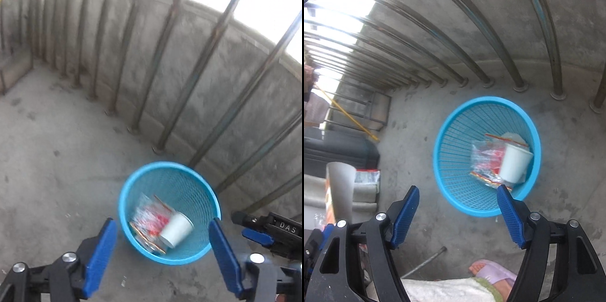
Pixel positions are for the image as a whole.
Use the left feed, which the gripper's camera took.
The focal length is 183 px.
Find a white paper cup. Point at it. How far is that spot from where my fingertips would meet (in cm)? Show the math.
Where the fingertips would meet: at (159, 225), depth: about 13.1 cm
White paper cup: at (176, 229), depth: about 49.3 cm
Forward = object depth - fingertip depth = 49.3 - 13.1 = 36.2 cm
Right of the fingertips: about 4.5 cm
Down from the fingertips: about 11.0 cm
Straight-line distance = sqrt(forward^2 + right^2 + down^2) = sqrt(36.2^2 + 4.5^2 + 11.0^2) = 38.1 cm
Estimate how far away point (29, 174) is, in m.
0.54
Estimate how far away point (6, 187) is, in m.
0.48
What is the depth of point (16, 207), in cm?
46.7
